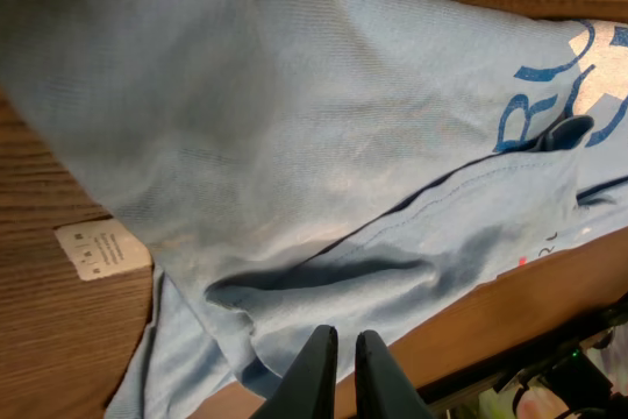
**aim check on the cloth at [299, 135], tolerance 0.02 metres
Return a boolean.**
False

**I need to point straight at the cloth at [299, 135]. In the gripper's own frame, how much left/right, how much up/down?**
17 millimetres left / 37 millimetres up

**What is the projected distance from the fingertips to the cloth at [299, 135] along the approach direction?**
60 millimetres

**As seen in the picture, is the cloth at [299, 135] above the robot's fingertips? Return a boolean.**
True

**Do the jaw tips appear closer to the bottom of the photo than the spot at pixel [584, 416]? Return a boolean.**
False

